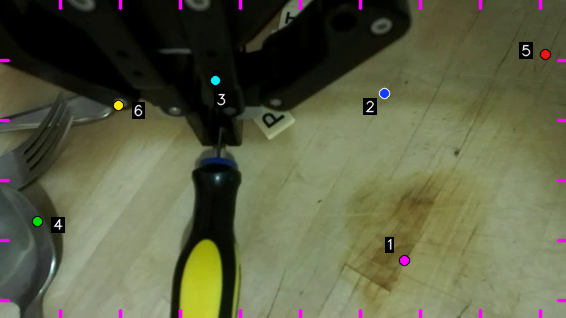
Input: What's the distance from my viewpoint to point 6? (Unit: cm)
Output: about 12.0 centimeters
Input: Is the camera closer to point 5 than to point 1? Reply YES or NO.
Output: NO
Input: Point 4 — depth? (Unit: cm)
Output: about 17.0 centimeters
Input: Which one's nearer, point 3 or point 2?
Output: point 3
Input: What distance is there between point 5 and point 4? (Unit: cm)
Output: about 28.6 centimeters
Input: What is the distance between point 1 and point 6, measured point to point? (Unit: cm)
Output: about 14.0 centimeters
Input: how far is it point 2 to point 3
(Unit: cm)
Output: about 11.4 centimeters
